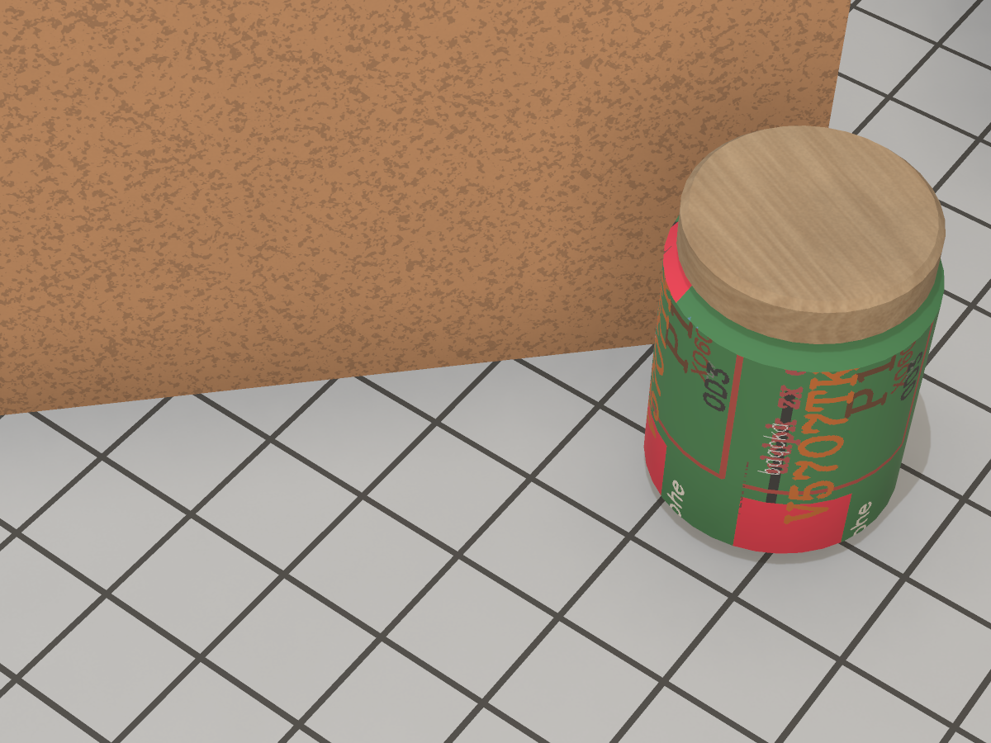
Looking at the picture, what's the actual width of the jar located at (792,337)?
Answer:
6.8 centimetres
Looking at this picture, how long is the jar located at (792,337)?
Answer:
11.4 centimetres
